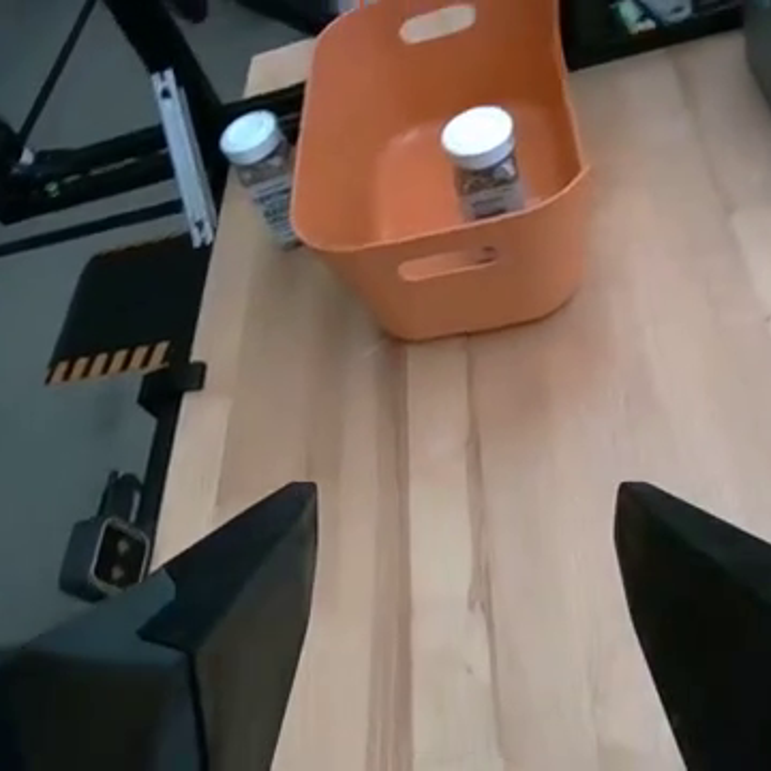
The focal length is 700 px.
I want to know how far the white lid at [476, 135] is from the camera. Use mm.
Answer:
Approximately 436 mm.
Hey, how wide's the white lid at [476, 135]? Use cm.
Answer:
Somewhere near 4.3 cm.
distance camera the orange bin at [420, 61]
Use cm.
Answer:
Somewhere near 58.2 cm.
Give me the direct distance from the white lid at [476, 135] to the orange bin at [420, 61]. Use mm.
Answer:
My estimate is 189 mm.
